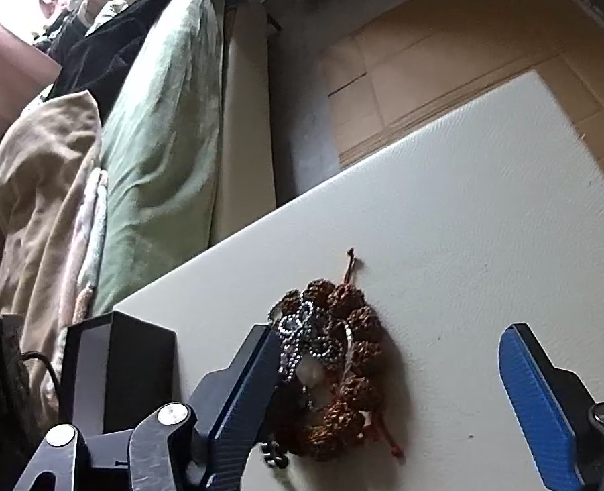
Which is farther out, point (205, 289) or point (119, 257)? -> point (119, 257)
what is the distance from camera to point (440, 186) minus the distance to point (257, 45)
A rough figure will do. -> -36in
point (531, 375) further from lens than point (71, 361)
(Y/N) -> N
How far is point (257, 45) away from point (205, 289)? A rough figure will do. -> 40in
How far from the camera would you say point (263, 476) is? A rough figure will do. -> 9in
